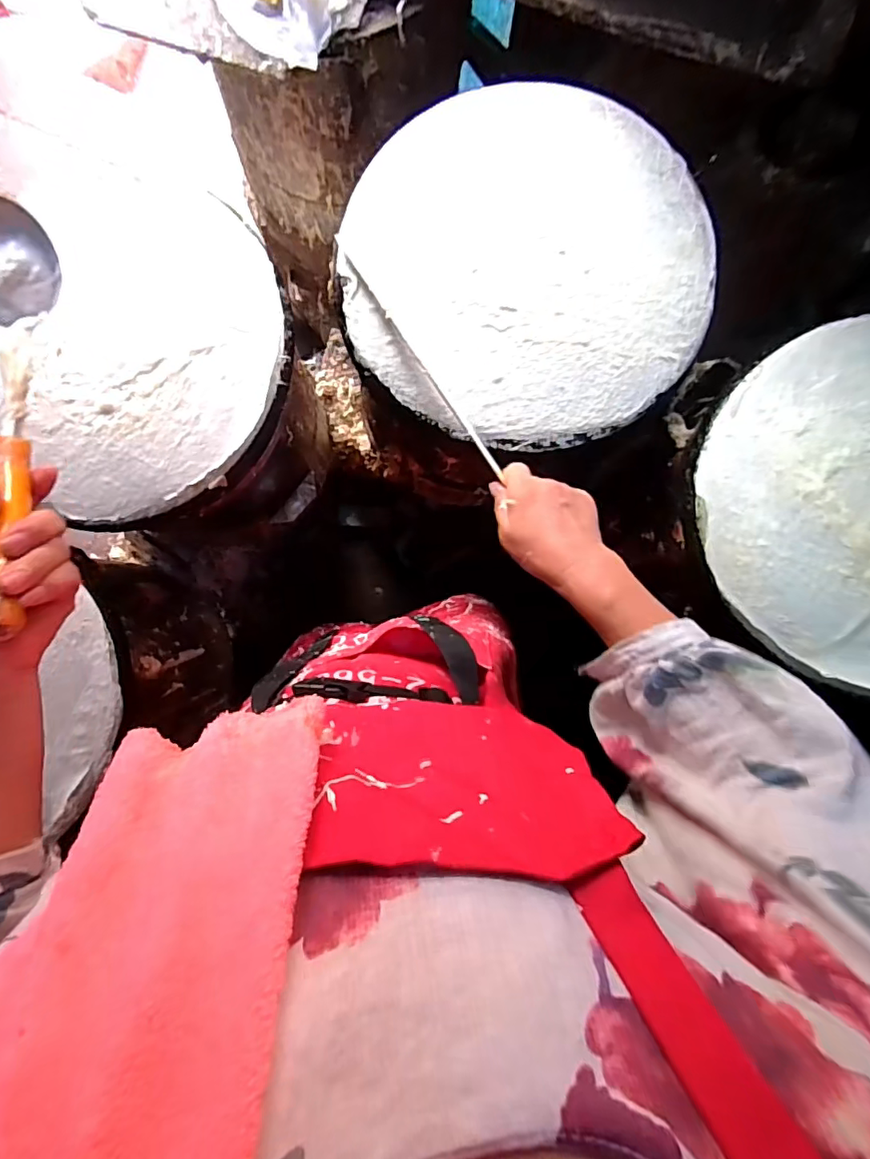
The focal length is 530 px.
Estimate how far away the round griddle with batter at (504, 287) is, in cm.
52.6
